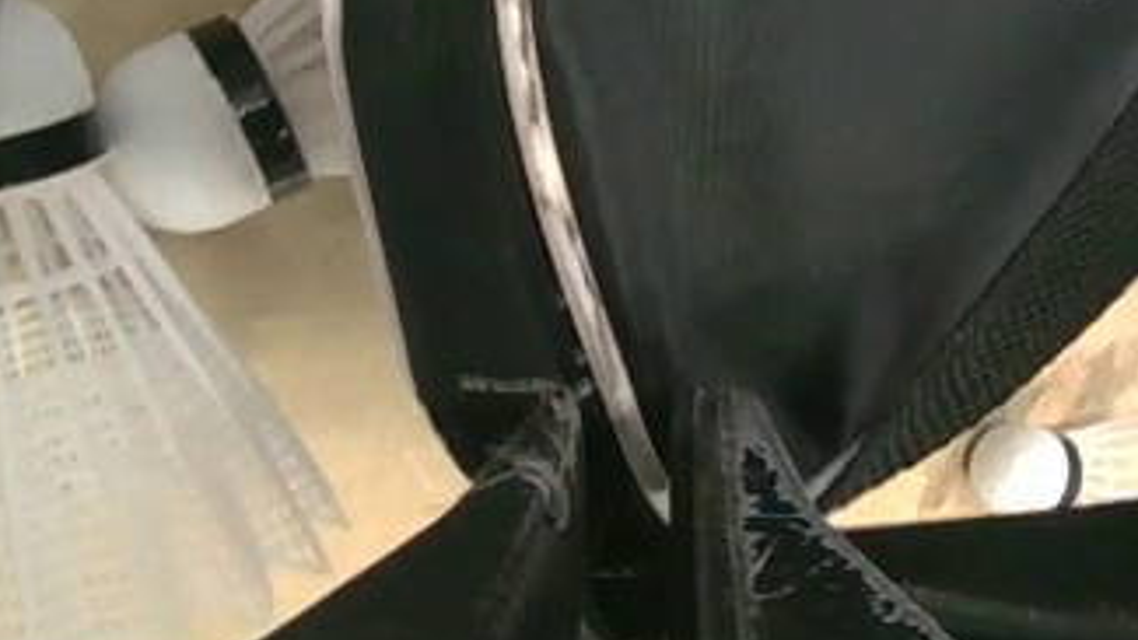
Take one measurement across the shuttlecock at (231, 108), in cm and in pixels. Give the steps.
True span ≈ 2.5 cm
Edges: (197, 28), (271, 202)
Apparent span = sqrt((271 - 197)^2 + (202 - 28)^2) = 189 px
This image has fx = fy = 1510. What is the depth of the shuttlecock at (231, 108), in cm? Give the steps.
Distance = focal length * true span / apparent span = 1510 * 2.5 / 189 = 20.0 cm
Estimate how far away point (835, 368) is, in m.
0.178
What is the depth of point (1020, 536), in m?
0.171
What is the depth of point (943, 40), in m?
0.194
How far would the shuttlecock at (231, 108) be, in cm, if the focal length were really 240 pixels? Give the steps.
Distance = focal length * true span / apparent span = 240 * 2.5 / 189 = 3.2 cm
